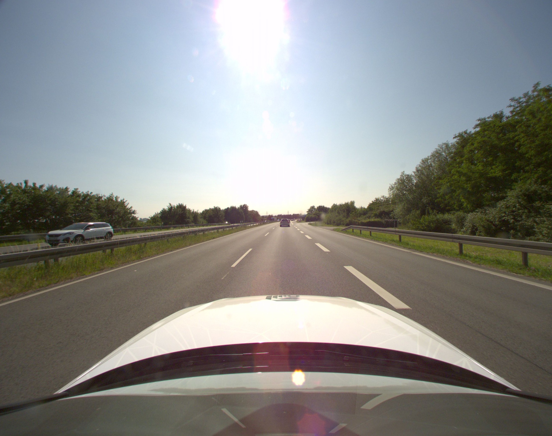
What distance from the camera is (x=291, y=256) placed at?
27.2ft

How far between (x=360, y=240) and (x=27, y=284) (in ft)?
47.6

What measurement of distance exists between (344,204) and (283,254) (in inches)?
2110

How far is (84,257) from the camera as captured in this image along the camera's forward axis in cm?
684

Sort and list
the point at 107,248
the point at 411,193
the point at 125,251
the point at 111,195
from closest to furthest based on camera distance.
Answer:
the point at 107,248 → the point at 125,251 → the point at 111,195 → the point at 411,193

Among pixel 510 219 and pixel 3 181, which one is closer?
pixel 510 219

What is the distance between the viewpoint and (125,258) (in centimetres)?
821

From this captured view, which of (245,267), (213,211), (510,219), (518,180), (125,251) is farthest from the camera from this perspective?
(213,211)

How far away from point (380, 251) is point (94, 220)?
32.2 m

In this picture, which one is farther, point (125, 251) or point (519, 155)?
point (519, 155)

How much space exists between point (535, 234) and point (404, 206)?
19283mm

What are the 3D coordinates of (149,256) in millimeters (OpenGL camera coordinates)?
(-5665, -1708, -8953)

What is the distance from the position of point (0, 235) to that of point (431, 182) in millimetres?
46776

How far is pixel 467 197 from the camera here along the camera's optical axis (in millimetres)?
17710

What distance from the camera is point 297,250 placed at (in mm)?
9707

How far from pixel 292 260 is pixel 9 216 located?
27105 millimetres

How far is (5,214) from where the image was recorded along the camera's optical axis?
17868mm

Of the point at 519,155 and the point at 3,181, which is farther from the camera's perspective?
the point at 3,181

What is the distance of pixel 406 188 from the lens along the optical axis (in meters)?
32.7

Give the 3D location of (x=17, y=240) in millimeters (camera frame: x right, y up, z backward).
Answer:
(-22326, -2023, -17571)

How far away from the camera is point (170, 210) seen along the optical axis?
4581 centimetres

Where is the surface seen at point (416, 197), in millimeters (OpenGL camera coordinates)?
(19836, 2769, -29945)

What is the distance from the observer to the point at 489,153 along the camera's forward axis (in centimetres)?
1883
